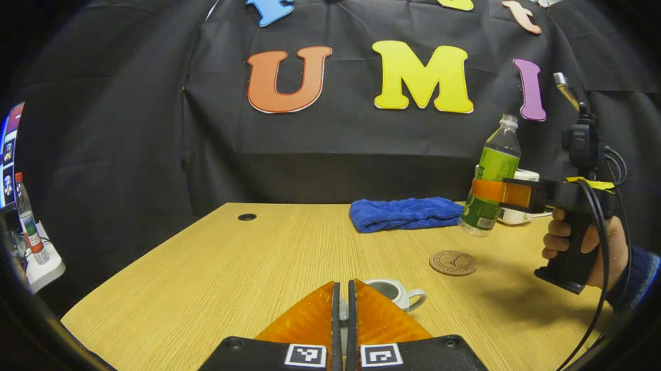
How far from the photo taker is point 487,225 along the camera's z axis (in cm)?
27.8

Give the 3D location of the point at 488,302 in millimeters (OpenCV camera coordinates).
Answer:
(214, 182, 217)

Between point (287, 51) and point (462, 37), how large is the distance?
64.7 cm

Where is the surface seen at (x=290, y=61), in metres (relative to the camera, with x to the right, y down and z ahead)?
(-0.143, -0.488, 0.673)

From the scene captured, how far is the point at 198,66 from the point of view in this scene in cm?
65.2

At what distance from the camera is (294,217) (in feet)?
1.972

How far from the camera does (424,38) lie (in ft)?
1.942

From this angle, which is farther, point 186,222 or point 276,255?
point 186,222

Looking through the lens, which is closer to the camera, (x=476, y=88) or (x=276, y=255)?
(x=276, y=255)

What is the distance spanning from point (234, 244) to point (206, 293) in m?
0.176

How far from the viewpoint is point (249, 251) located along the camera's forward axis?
40.4cm

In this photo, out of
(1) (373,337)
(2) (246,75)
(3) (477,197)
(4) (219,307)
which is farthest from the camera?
(2) (246,75)

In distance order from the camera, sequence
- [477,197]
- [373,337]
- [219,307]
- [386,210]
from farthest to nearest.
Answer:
[386,210], [477,197], [219,307], [373,337]

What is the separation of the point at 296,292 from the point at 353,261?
0.126 meters

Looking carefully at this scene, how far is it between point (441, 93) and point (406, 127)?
0.185m

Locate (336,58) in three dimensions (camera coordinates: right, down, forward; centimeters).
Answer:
(1.6, -48.2, 65.2)

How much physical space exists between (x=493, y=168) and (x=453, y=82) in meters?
0.519

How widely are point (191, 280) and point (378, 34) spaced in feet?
3.008

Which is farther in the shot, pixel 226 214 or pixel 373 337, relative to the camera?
pixel 226 214

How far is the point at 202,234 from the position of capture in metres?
0.463

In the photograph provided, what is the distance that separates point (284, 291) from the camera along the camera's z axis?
0.286 m

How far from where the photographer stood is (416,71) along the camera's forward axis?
2.024 ft

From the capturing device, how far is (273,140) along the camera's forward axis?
27.73 inches
